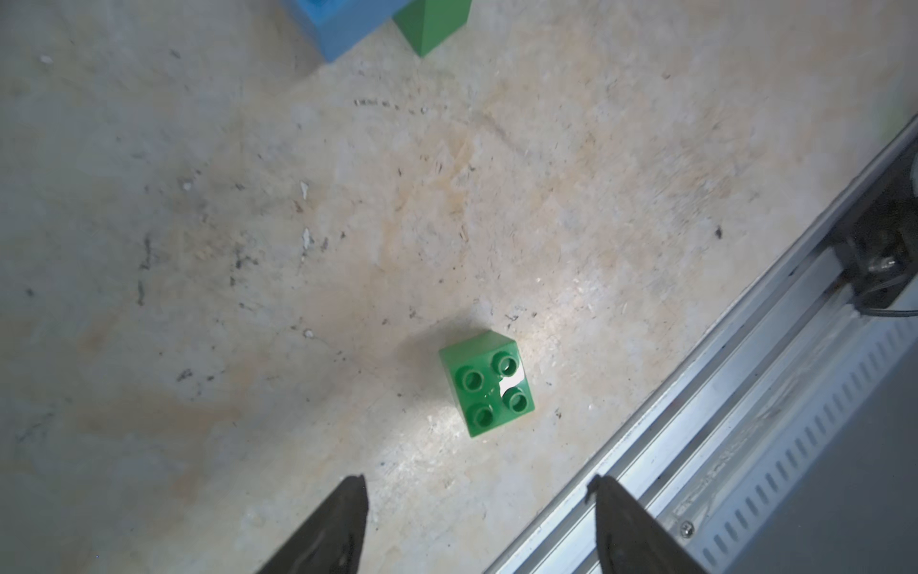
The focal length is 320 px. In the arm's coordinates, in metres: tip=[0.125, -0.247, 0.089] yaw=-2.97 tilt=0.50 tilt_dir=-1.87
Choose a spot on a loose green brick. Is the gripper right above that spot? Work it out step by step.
Loose green brick: pixel (486, 385)
Spot straight below the gripper: (433, 400)
Gap right in the image: about 0.017 m
Gap up in the image: about 0.016 m
Image right, in the arm's axes = (cos(yaw), sin(yaw)) = (cos(-2.97), sin(-2.97)) = (-0.985, -0.171)
Image up, in the arm's axes = (-sin(yaw), cos(yaw)) = (0.171, -0.985)
Move = gap right * image right + gap up * image up = 0.017 * (-0.985, -0.171) + 0.016 * (0.171, -0.985) = (-0.014, -0.019) m
Target = tip + move = (0.125, -0.247) + (-0.014, -0.019) = (0.111, -0.266) m
Distance to move = sqrt((-0.014)^2 + (-0.019)^2) = 0.024 m
Lined up (within 0.02 m)? 0.024 >= 0.02, so no
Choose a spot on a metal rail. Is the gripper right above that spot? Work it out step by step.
Metal rail: pixel (745, 397)
Spot straight below the gripper: (433, 400)
Gap right in the image: about 0.212 m
Gap up in the image: about -0.014 m
Image right, in the arm's axes = (cos(yaw), sin(yaw)) = (cos(-2.97), sin(-2.97)) = (-0.985, -0.171)
Image up, in the arm's axes = (-sin(yaw), cos(yaw)) = (0.171, -0.985)
Move = gap right * image right + gap up * image up = 0.212 * (-0.985, -0.171) + (-0.014) * (0.171, -0.985) = (-0.211, -0.022) m
Target = tip + move = (0.125, -0.247) + (-0.211, -0.022) = (-0.086, -0.269) m
Distance to move = sqrt((-0.211)^2 + (-0.022)^2) = 0.212 m
Lined up (within 0.02 m)? 0.212 >= 0.02, so no
